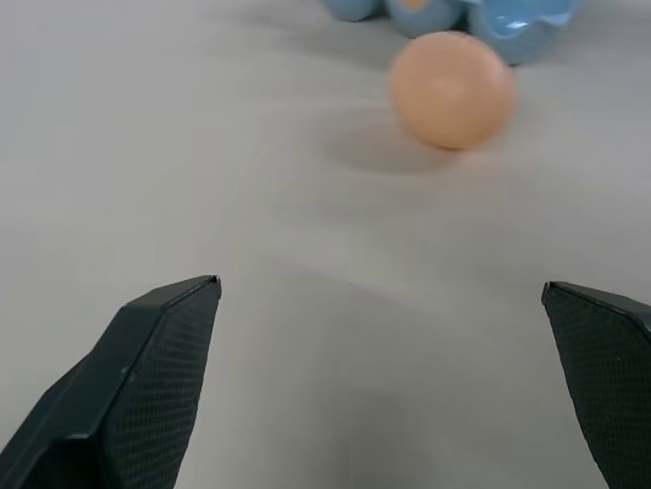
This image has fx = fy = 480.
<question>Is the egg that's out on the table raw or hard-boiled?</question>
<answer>I can't tell from the photo whether it's raw or hard-boiled.</answer>
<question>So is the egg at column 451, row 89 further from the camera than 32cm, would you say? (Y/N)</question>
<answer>N</answer>
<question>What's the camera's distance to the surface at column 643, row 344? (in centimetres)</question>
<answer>6.7cm</answer>
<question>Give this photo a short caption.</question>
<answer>Egg between open gripper fingers and a carton</answer>
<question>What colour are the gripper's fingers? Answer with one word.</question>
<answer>Black</answer>
